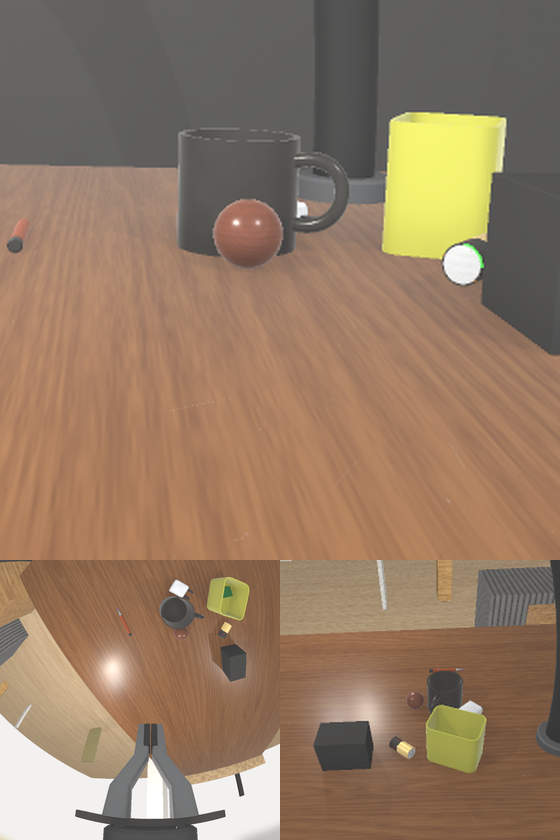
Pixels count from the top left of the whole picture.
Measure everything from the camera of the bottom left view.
Would a 8 in advance of the TCP along its approach vector fall short of the mug?
yep
Tell me which way, left or right, the TCP should go for the bin.
right
What's the approach-axis offset to the bin from the fingertips?
13.1 in
Tell me whether the cube at (227, 592) or the ball is closer to the end effector's fingertips.
the ball
Given the gripper's current pointing direction, how far ahead of the fingertips is the battery?
12.3 in
What is the forward (approach-axis) distance from the jaw tips to the box at (234, 662)?
10.3 in
